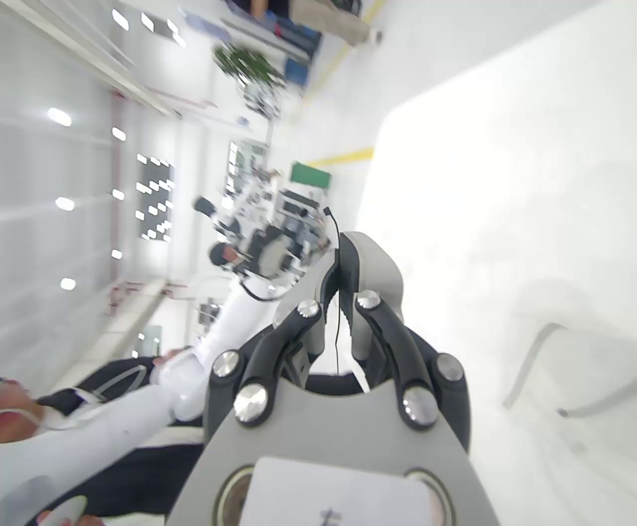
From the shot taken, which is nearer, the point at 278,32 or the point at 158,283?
the point at 278,32

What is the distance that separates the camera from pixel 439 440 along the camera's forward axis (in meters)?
0.054

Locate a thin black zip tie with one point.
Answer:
(326,211)

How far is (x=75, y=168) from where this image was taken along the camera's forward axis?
450.0cm

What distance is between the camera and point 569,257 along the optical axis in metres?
0.202

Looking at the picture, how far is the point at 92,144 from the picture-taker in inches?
189.45

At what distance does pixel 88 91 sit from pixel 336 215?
638.7cm

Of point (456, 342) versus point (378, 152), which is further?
point (378, 152)

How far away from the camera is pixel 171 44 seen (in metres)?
5.188

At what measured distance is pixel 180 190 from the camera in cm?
591.7

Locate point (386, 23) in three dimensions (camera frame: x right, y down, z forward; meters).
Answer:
(0.431, -1.969, 1.966)

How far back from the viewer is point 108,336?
498.4cm

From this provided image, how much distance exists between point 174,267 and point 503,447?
7.498 metres

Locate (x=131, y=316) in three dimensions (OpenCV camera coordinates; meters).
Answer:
(-4.932, 1.668, 5.313)

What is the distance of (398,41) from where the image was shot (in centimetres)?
174.8

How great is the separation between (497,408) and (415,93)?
1.757m

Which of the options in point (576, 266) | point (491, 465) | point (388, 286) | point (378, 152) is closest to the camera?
point (388, 286)

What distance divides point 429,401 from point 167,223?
7.465m
